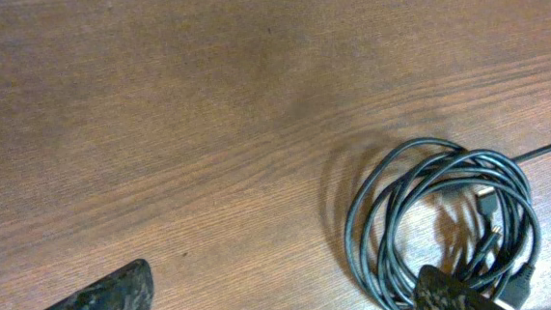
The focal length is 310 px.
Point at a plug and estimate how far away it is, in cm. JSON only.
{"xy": [515, 294], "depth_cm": 28.5}
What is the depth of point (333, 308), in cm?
25.8
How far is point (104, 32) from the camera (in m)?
0.235
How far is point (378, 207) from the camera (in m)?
0.276
